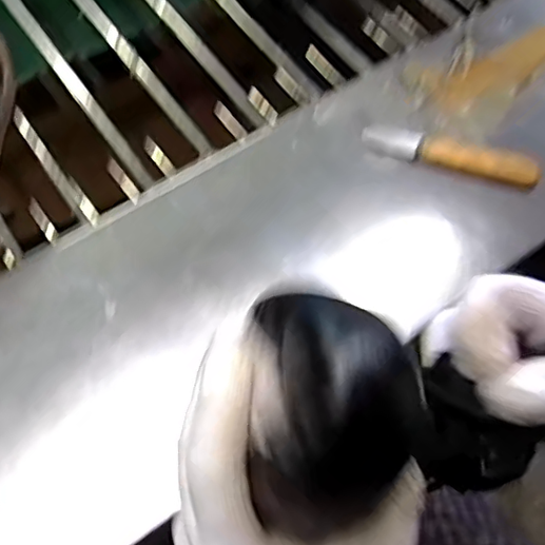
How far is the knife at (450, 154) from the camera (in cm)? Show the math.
Edges: (362, 133), (540, 176)
Actual size across the view ≈ 17.4 cm
Apparent size = √((540 - 362)² + (176 - 133)²) = 183 px
Focal length ≈ 620 px
Depth = focal length × actual size / apparent size = 620 × 17.4 / 183 = 59.0 cm
